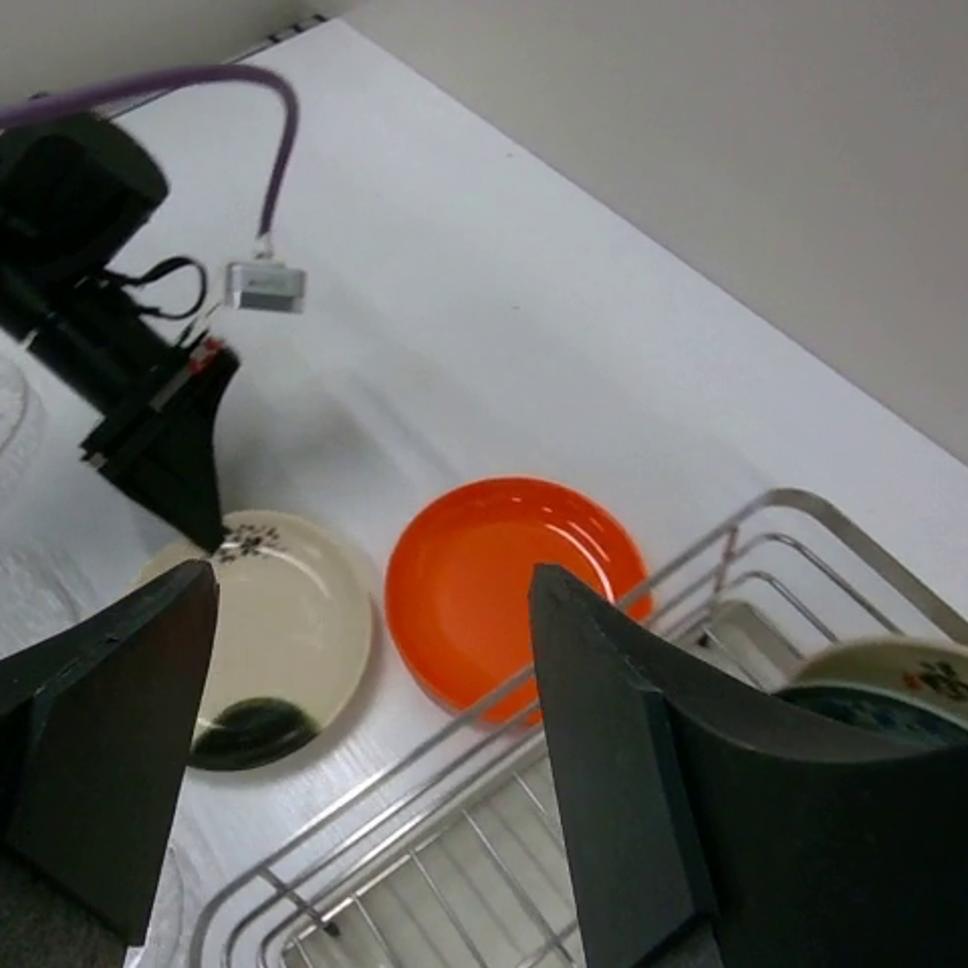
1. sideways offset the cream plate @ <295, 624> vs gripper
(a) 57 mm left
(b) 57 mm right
(a) 57 mm left
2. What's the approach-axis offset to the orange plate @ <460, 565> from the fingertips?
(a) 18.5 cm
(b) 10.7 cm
(a) 18.5 cm
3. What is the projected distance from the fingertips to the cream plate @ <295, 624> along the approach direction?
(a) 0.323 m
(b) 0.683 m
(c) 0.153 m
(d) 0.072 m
(c) 0.153 m
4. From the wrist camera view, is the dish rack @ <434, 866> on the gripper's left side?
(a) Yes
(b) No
(b) No
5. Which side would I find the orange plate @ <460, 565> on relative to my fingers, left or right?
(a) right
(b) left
(a) right
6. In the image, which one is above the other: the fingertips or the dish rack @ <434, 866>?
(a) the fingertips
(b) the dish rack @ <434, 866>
(a) the fingertips
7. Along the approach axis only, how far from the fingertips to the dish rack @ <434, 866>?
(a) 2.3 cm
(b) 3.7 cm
(a) 2.3 cm
